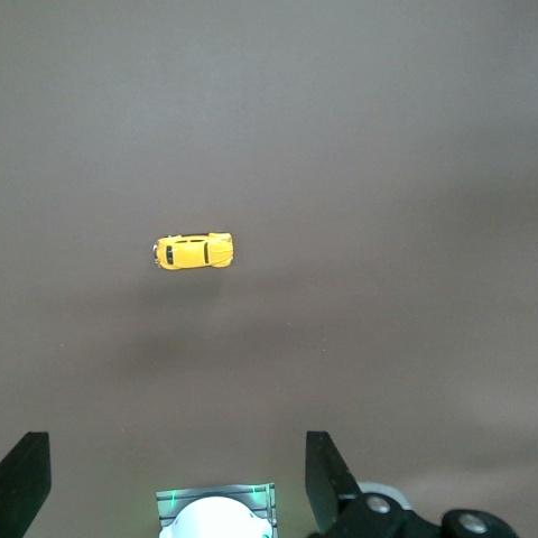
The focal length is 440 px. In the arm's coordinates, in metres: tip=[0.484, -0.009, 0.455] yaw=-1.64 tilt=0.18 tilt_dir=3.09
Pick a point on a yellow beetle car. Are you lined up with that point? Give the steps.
Yellow beetle car: at (194, 251)
Spot straight below the gripper: (197, 232)
Offset right in the picture ≈ -0.005 m
Offset up in the picture ≈ -0.021 m
Picture right, in the arm's axes = (cos(yaw), sin(yaw)) = (cos(-1.64), sin(-1.64)) = (-0.069, -0.998)
Picture up, in the arm's axes = (-sin(yaw), cos(yaw)) = (0.998, -0.069)
Move = offset right · picture right + offset up · picture up = -0.005 · (-0.069, -0.998) + (-0.021) · (0.998, -0.069) = (-0.021, 0.006) m
Goal = tip + move = (0.484, -0.009) + (-0.021, 0.006) = (0.463, -0.003) m
Distance to move = √((-0.021)² + 0.006²) = 0.022 m
Lined up (within 0.02 m)? 0.022 ≥ 0.02, so no
